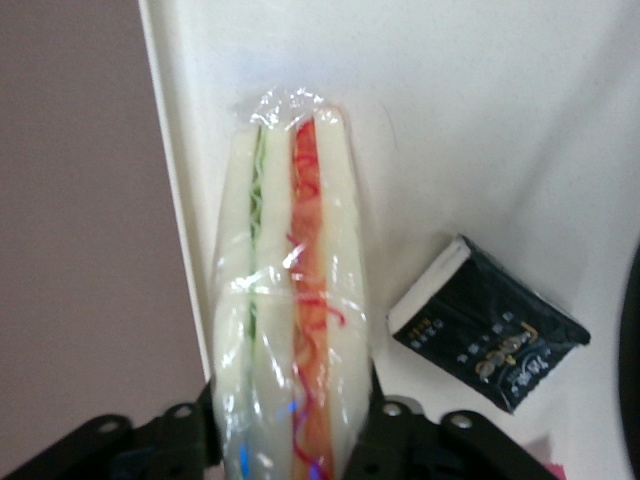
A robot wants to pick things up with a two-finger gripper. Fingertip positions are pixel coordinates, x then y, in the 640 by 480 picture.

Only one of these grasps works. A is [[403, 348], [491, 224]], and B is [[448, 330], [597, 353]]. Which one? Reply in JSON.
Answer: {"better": "A", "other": "finger_hits_object"}

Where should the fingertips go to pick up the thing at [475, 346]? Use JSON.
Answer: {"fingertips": [[428, 363], [533, 254]]}

